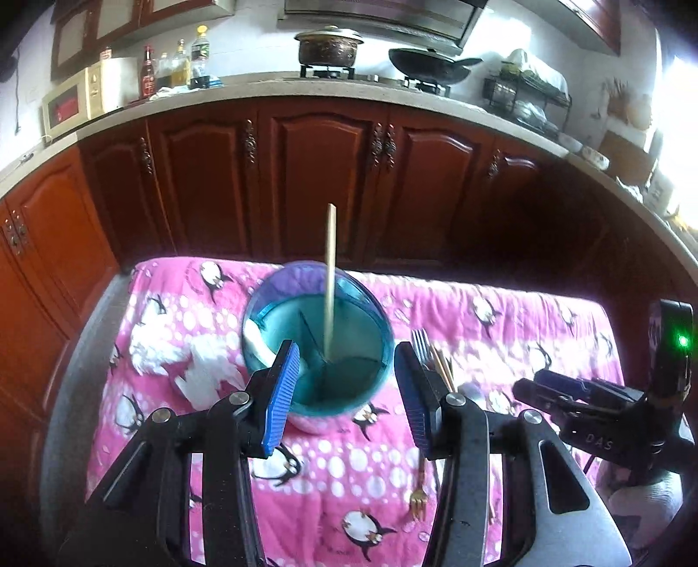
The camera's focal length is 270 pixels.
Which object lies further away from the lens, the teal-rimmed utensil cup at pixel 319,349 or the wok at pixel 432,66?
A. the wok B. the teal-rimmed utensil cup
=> A
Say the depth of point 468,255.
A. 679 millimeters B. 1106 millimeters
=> B
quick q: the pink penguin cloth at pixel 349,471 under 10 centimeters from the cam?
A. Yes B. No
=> B
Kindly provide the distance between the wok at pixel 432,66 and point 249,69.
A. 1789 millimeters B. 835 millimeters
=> B
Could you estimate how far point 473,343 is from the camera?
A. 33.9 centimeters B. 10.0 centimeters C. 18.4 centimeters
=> A
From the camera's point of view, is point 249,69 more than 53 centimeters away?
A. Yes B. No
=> A
